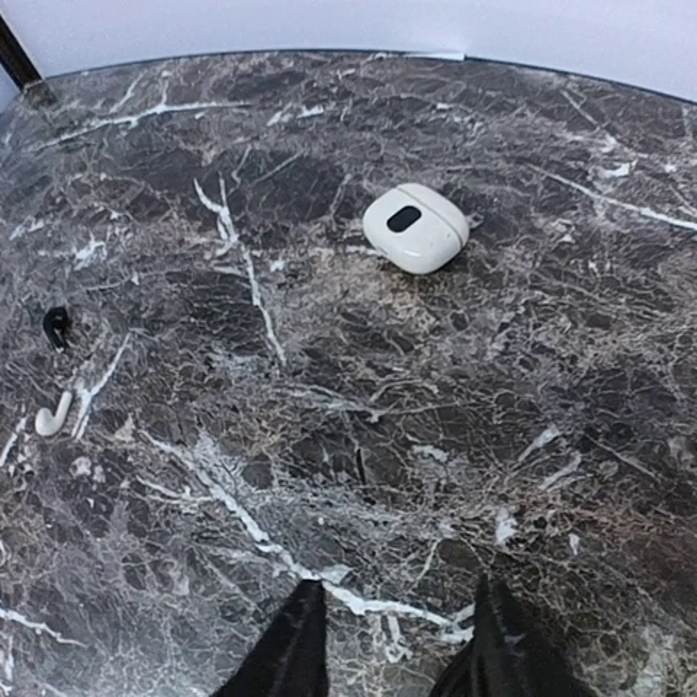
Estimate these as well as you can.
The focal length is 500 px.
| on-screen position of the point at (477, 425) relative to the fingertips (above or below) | Above |
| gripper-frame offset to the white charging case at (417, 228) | Right by 0.3 inches, up by 1.4 inches, forward by 7.2 inches |
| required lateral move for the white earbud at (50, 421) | Left |
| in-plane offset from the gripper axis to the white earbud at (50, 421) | Left by 8.1 inches, down by 2.2 inches |
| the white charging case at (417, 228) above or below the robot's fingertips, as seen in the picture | Above |
